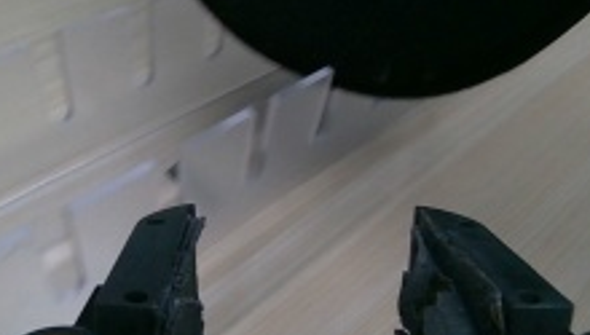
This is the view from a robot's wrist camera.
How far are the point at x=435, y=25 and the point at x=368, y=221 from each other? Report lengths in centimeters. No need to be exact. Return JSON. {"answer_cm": 9}
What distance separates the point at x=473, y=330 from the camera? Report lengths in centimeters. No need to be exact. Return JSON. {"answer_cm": 8}
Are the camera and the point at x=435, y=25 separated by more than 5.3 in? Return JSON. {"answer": true}
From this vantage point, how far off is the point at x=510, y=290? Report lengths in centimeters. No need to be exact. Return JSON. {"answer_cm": 8}
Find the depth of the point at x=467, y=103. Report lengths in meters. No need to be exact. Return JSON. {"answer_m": 0.34}
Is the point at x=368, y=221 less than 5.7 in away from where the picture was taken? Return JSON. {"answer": false}
